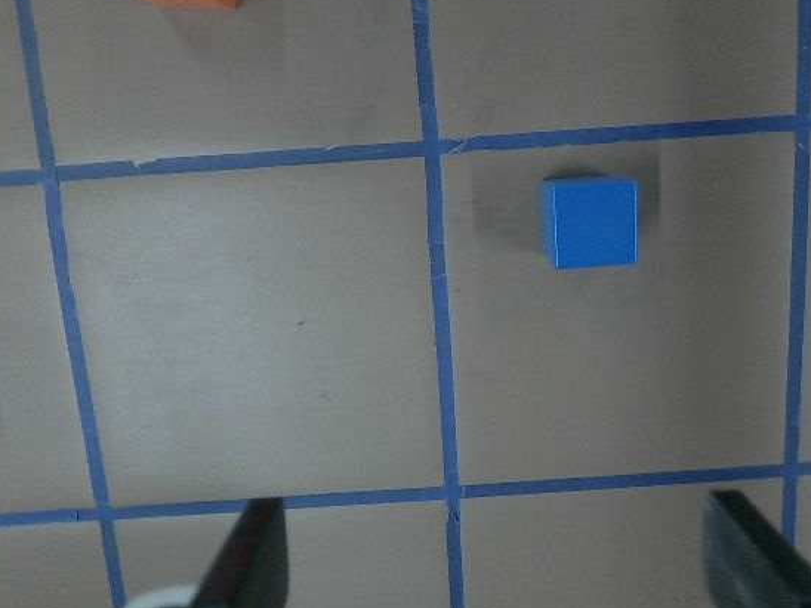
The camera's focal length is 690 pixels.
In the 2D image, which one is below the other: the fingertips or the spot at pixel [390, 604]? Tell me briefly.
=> In the 2D image, the spot at pixel [390, 604] is below the fingertips.
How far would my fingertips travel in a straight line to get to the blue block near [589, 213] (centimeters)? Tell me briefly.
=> 26.1cm.
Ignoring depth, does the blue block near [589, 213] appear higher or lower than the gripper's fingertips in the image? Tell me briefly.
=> In the image, the blue block near [589, 213] appears higher than the gripper's fingertips.
